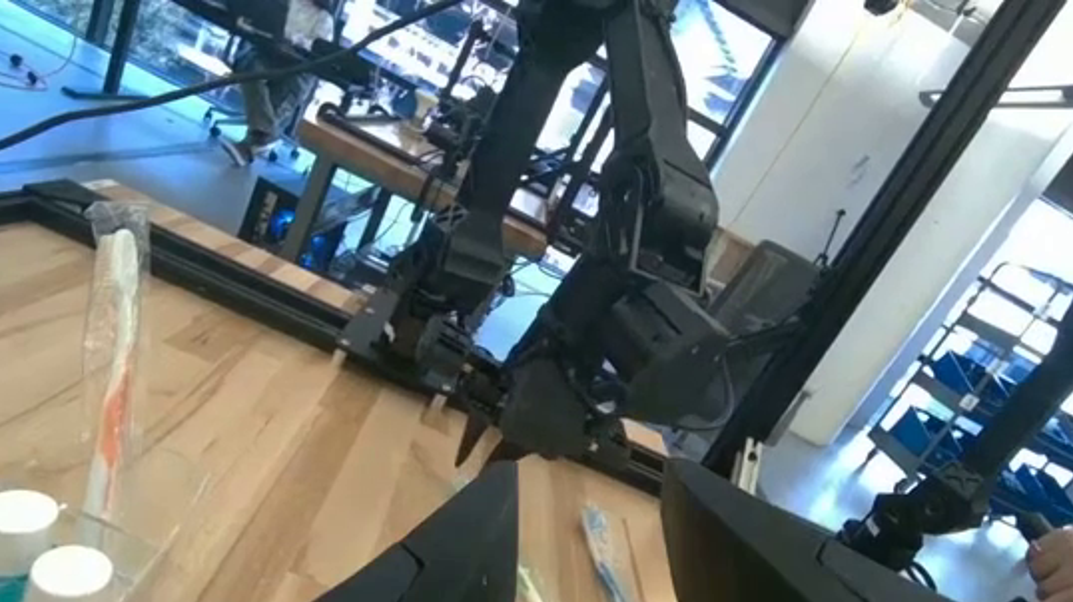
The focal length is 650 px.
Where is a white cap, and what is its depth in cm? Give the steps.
Pixel: (8, 541)
Edges: (1, 575), (22, 490)
Size in pixels = √((22 - 1)² + (575 - 490)²) = 88 px
Real size ≈ 2.9 cm
Distance from the camera = focal length × real size / size in pixels = 650 × 2.9 / 88 = 21.4 cm
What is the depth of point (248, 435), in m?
0.47
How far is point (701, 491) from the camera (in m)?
0.09
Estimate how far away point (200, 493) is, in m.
0.40
